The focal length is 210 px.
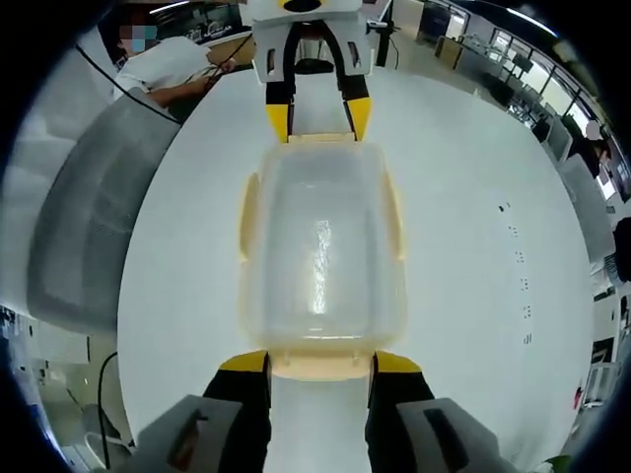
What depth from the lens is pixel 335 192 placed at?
220 millimetres

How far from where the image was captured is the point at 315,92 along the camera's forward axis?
1.062ft

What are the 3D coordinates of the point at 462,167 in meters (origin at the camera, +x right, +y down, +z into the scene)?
(0.240, -0.141, 0.259)

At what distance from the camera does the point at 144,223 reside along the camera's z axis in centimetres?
23.3

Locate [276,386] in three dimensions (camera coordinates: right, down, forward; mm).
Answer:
(-39, 130, 168)

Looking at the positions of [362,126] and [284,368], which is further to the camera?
[362,126]

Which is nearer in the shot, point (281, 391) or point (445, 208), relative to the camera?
point (281, 391)

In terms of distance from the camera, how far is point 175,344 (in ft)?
0.588

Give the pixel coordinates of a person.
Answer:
(173, 64)

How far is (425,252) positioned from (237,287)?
0.681 ft

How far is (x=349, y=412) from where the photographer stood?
0.158m

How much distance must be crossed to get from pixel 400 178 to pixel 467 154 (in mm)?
184

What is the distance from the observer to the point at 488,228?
222 millimetres

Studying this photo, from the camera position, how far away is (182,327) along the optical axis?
0.186 meters

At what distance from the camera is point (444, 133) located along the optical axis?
287mm

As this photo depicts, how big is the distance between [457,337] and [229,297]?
25.3 cm

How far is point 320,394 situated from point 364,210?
193mm

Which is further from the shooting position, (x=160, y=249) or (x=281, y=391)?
(x=160, y=249)
